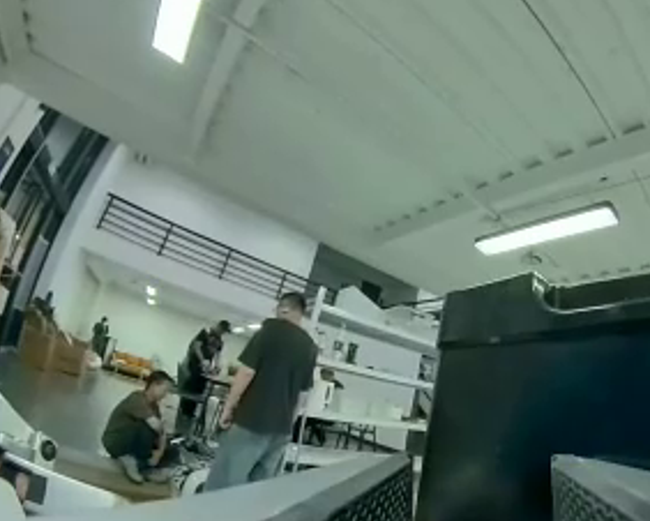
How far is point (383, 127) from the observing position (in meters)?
2.396

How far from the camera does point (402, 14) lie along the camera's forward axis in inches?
62.57

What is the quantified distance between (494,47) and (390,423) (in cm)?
315.7

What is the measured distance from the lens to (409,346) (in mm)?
3654

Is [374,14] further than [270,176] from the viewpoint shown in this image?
No

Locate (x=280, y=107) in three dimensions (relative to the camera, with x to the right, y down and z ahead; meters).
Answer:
(-0.369, -1.088, 2.580)

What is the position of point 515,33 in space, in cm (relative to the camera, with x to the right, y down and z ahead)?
(81.4, -115.9, 138.3)

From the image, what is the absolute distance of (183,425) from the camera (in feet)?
12.746

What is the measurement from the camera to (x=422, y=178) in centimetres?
273.6

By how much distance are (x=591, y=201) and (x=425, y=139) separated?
1385 millimetres

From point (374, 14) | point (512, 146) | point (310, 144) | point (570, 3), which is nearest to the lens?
point (570, 3)

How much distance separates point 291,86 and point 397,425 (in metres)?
2.979

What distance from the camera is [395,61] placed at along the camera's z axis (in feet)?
6.123

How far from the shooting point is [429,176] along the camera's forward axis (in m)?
2.669

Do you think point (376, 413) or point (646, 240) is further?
point (376, 413)

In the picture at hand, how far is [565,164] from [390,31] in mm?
1354

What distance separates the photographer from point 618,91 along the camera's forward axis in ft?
4.279

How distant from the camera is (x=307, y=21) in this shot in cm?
185.2

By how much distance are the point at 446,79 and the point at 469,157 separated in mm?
674

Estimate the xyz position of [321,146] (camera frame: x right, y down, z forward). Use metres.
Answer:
(-0.058, -0.897, 2.840)

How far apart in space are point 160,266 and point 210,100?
4.404 metres

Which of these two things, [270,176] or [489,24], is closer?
[489,24]

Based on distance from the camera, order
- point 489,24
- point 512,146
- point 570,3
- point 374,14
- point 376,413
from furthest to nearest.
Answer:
point 376,413, point 512,146, point 374,14, point 489,24, point 570,3
